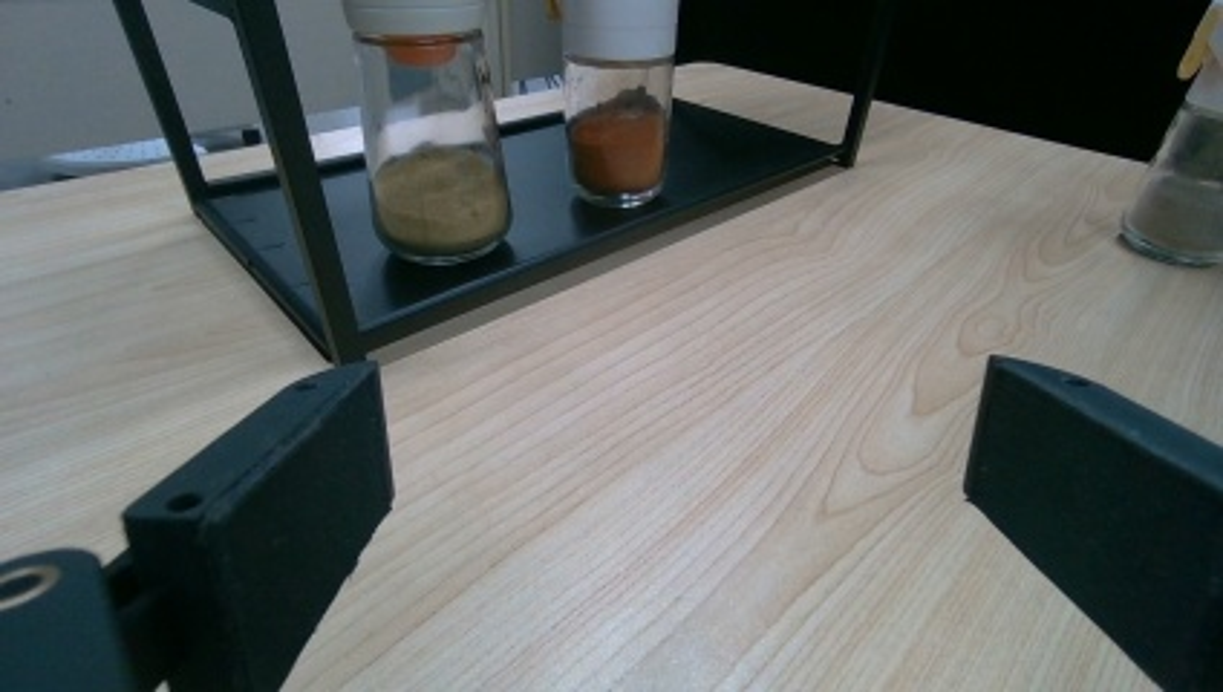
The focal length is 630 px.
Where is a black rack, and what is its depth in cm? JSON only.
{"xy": [411, 301], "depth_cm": 30.1}
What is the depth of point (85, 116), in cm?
128.3
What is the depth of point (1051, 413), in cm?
8.1
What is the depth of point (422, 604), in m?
0.181
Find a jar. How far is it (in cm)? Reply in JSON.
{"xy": [439, 191], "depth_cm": 29.9}
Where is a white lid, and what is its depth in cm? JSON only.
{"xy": [612, 30], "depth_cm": 33.6}
